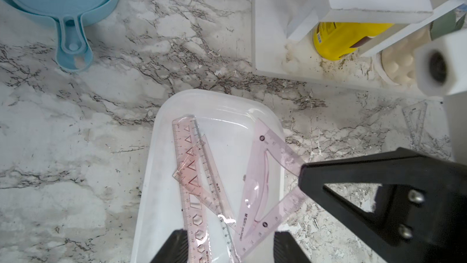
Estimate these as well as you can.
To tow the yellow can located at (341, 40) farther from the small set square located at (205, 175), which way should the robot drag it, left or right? right
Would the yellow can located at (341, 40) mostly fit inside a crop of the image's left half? no
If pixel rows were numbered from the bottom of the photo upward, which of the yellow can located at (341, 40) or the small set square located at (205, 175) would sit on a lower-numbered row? the small set square
